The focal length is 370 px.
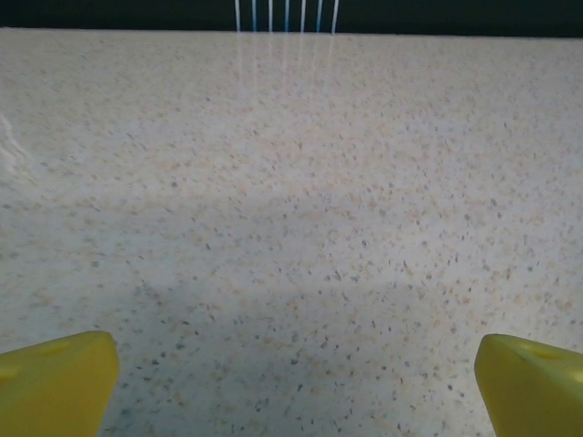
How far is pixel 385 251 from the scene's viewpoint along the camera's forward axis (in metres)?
0.210

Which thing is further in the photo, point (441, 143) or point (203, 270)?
point (441, 143)

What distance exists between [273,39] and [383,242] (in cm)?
28.6

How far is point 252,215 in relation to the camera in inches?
8.80

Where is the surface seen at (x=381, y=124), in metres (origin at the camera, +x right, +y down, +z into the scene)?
(0.073, -0.076, 0.295)

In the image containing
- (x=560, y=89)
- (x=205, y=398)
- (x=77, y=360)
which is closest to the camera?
(x=77, y=360)

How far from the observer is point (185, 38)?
0.387 meters

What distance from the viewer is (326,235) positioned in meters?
0.216

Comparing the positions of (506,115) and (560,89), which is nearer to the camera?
(506,115)

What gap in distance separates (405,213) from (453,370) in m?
0.097

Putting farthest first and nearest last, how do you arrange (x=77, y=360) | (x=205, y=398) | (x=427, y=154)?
(x=427, y=154) > (x=205, y=398) > (x=77, y=360)

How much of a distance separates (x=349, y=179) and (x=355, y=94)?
0.372ft

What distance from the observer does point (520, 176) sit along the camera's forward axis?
0.858 ft

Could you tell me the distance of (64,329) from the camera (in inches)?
6.69

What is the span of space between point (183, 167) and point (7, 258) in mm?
113

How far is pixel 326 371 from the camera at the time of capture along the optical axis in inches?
6.43

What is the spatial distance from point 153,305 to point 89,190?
0.328ft

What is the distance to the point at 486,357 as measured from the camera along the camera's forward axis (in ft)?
0.293

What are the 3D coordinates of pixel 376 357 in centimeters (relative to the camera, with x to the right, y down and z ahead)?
(4.0, 6.5, 16.9)

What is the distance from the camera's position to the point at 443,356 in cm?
17.1

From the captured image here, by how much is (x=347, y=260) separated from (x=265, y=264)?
0.046 meters

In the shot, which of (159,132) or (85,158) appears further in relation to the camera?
(159,132)

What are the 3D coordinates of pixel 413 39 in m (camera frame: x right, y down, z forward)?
(0.139, -0.204, 0.413)
